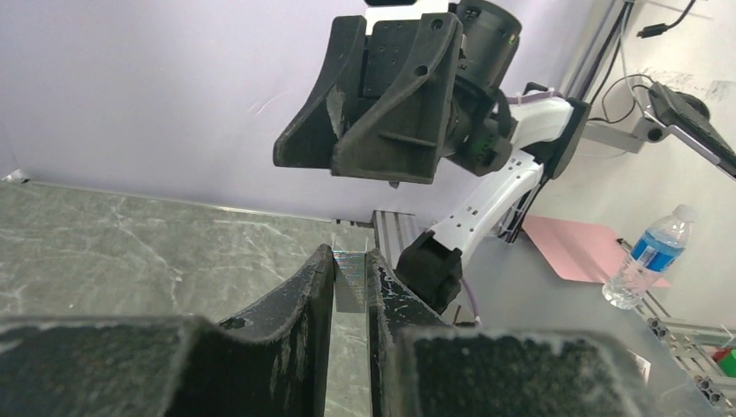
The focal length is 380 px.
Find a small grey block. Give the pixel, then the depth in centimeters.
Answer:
[349, 283], 13.1 centimeters

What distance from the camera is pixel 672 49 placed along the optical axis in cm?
76.0

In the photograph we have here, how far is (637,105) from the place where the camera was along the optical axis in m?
0.740

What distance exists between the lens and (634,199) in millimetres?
951

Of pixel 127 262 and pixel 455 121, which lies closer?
pixel 455 121

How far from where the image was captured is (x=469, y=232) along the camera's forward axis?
51.8 cm

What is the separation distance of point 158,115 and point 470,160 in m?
0.597

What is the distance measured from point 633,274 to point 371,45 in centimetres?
69.6

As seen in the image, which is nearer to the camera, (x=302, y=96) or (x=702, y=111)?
(x=302, y=96)

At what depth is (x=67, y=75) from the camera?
0.644 metres

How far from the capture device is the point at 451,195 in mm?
830

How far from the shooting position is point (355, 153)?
18.1 centimetres

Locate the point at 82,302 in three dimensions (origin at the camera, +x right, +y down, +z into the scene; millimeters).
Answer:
(-389, 128, 512)

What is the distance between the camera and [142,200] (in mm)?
715

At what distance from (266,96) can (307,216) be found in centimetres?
26.6

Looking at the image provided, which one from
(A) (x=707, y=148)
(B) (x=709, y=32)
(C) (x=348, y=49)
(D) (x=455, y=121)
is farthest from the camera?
(B) (x=709, y=32)

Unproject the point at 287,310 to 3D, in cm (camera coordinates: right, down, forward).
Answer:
(-1.8, 2.3, 8.4)

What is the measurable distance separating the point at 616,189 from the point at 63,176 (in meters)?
1.231
